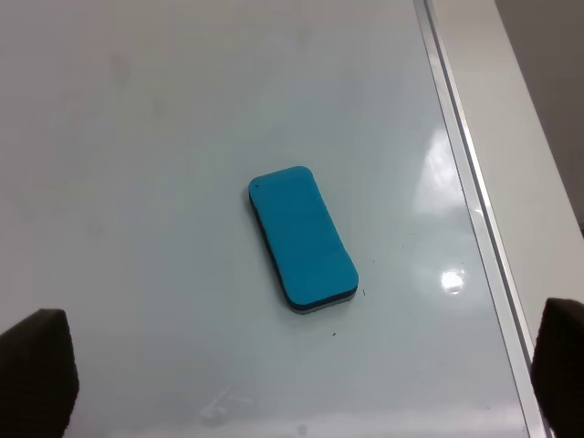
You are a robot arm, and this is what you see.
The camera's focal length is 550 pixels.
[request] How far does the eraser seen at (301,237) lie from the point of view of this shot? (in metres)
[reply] 0.386 metres.
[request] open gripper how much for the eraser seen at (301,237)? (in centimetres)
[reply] 5.0 centimetres.
